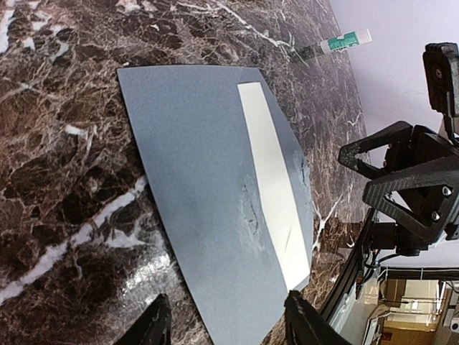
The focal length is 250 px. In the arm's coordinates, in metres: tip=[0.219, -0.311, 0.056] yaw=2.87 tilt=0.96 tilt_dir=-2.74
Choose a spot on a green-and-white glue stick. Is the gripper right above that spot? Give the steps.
Green-and-white glue stick: pixel (353, 39)
Where the gripper would land: (167, 281)
Offset right in the image ≈ 0.285 m
Offset up in the image ≈ 0.292 m
Image right, in the arm's axes = (cos(yaw), sin(yaw)) = (cos(2.87), sin(2.87)) = (-0.963, 0.268)
Image up, in the arm's axes = (-sin(yaw), cos(yaw)) = (-0.268, -0.963)
Move = offset right * image right + offset up * image up = 0.285 * (-0.963, 0.268) + 0.292 * (-0.268, -0.963) = (-0.353, -0.205) m
Target = tip + move = (0.219, -0.311) + (-0.353, -0.205) = (-0.134, -0.516) m
Distance to move = sqrt((-0.353)^2 + (-0.205)^2) = 0.408 m
Lined up (within 0.02 m)? 0.408 >= 0.02, so no
